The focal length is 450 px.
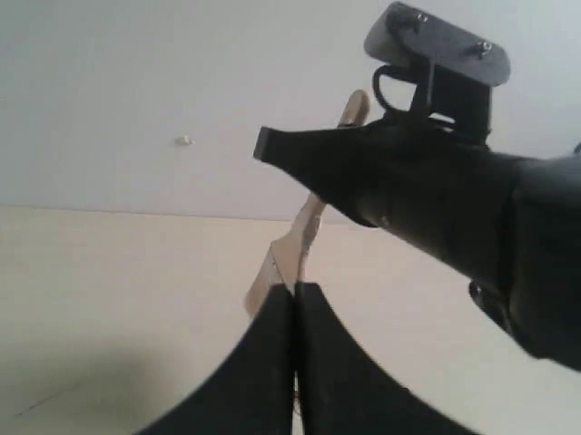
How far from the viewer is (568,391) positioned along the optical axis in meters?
0.516

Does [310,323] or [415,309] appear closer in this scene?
[310,323]

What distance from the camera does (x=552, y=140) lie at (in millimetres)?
1006

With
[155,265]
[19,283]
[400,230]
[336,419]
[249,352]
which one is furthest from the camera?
[155,265]

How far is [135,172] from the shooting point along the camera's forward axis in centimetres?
68.4

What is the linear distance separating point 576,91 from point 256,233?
29.50 inches

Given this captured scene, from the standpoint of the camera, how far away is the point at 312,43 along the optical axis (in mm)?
706

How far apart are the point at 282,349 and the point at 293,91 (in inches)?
26.41

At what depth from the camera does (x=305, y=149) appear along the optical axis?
26.2 centimetres

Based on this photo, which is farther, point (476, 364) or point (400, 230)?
point (476, 364)

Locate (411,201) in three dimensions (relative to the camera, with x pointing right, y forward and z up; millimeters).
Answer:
(58, 211, -2)

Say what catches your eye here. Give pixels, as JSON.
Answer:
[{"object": "paint brush", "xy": [296, 250]}]

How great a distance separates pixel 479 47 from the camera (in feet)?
0.836

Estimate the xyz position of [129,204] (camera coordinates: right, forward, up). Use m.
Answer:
(-0.249, 0.701, -0.011)

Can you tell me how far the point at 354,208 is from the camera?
0.838ft

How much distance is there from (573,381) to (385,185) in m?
0.480

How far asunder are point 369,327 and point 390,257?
0.804 ft

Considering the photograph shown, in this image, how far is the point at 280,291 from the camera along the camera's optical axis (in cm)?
10.9
